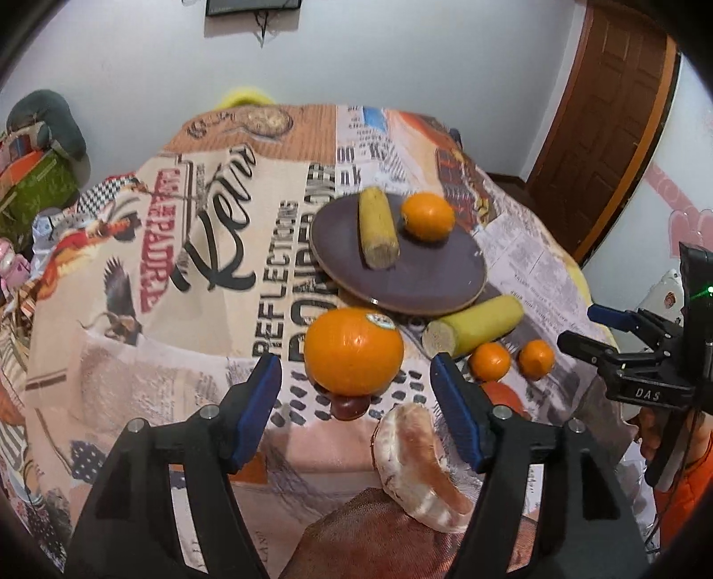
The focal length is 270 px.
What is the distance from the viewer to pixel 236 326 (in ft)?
0.69

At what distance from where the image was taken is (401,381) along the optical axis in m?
0.20

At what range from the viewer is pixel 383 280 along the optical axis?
259 mm

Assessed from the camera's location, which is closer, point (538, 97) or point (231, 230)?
point (231, 230)

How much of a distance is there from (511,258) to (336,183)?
26.9 centimetres

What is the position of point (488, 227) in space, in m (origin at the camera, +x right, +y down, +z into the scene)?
(0.188, -0.085, 0.357)

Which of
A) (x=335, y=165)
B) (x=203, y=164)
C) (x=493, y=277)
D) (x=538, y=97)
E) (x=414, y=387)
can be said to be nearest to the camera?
(x=414, y=387)

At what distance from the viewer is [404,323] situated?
9.25 inches

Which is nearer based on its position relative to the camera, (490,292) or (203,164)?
(490,292)

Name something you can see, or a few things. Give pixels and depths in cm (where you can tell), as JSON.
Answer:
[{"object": "large stickered orange", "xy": [354, 352], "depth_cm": 15.7}, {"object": "wooden door", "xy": [601, 111]}, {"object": "printed cloth", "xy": [200, 267], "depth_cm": 23.1}, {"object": "small dark red fruit", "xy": [350, 407], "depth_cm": 17.0}, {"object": "peeled citrus segment", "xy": [419, 472], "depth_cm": 13.3}]

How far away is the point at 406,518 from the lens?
0.12 m

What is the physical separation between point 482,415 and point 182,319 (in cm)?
22.0

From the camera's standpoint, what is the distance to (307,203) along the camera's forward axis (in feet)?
1.09

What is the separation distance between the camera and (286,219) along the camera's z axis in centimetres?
30.4

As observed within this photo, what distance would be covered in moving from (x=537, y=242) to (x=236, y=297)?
0.43 m

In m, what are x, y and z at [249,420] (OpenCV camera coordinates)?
(-0.034, 0.042, 0.074)

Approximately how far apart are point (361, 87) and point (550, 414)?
1.45 m

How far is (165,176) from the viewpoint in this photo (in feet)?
1.01
